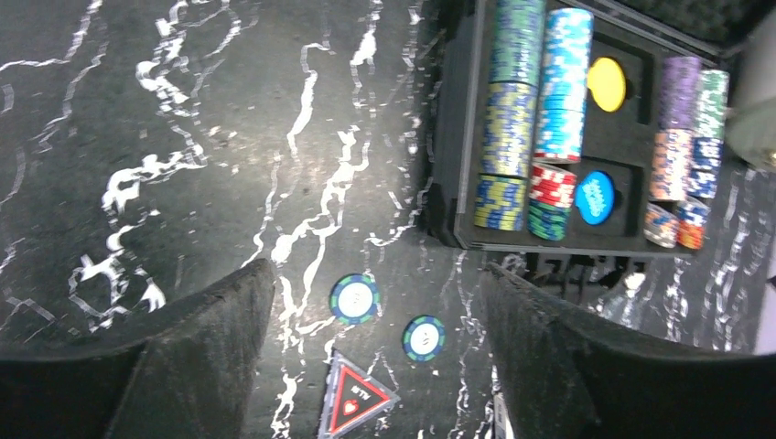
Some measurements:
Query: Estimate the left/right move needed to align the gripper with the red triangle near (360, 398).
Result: Approximately 0.014 m to the left.
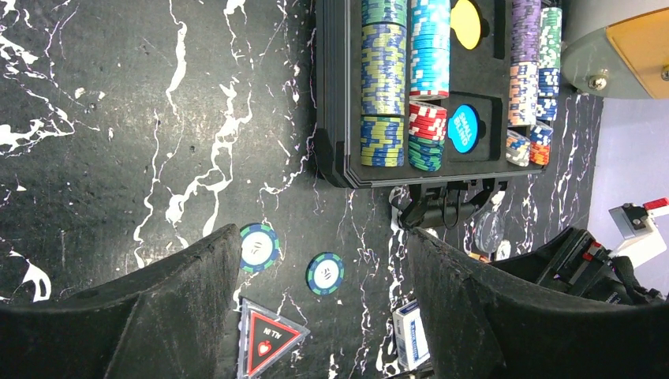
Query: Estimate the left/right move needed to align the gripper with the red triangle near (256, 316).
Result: Approximately 0.056 m to the left.
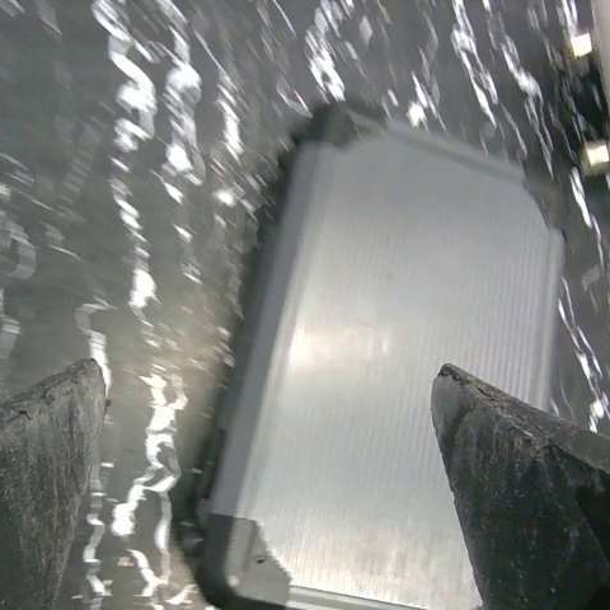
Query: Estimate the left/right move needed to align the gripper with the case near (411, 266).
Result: Approximately 0.090 m to the right.
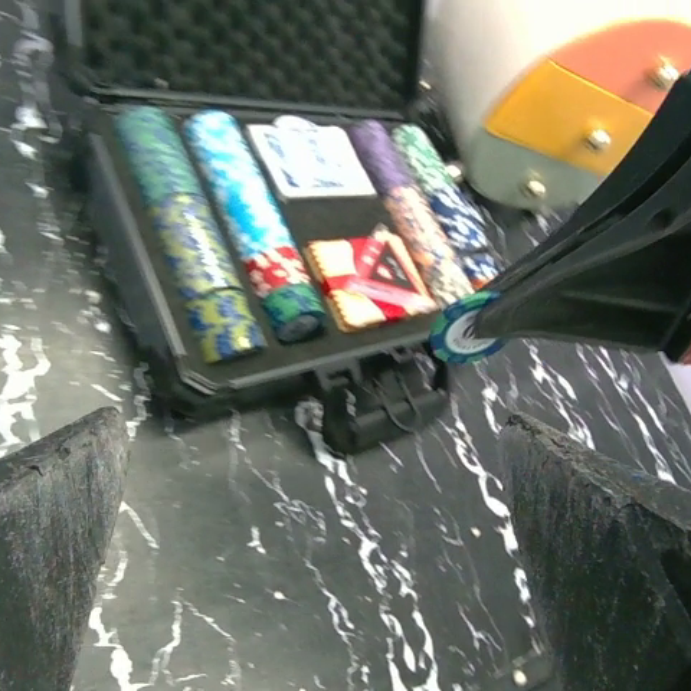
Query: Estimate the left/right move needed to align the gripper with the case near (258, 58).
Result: Approximately 0.048 m to the left.
